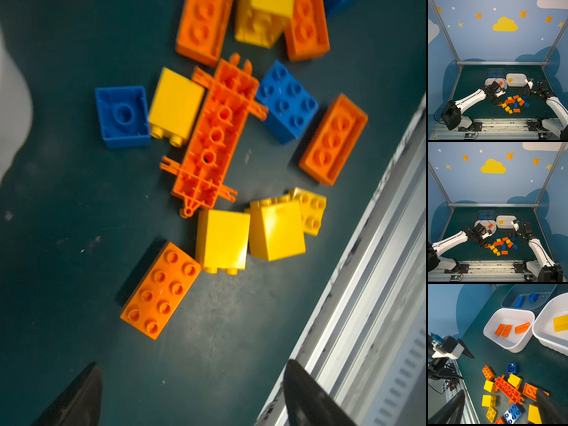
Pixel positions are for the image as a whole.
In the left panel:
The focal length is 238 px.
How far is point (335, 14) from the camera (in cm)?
21.3
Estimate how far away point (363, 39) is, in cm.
22.0
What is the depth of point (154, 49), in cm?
18.5
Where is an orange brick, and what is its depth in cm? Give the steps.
Pixel: (161, 289)
Endpoints: (136, 328), (186, 253)
Apparent size = sqrt((186 - 136)^2 + (328 - 253)^2) = 90 px
True size ≈ 6.3 cm
Distance from the camera = focal length * true size / apparent size = 238 * 6.3 / 90 = 16.7 cm
